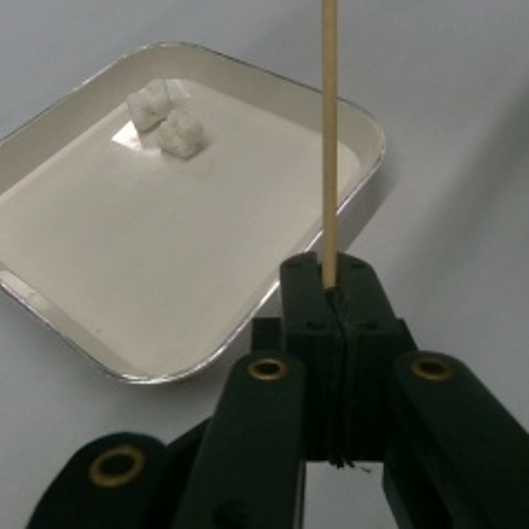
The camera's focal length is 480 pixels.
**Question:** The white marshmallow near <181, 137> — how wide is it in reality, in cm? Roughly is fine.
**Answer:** approximately 2 cm

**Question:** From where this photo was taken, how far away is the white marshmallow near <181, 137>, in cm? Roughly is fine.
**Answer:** approximately 22 cm

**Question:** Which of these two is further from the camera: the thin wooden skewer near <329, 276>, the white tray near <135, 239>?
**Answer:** the white tray

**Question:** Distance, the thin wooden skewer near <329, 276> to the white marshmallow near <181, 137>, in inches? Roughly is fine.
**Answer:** approximately 6 in

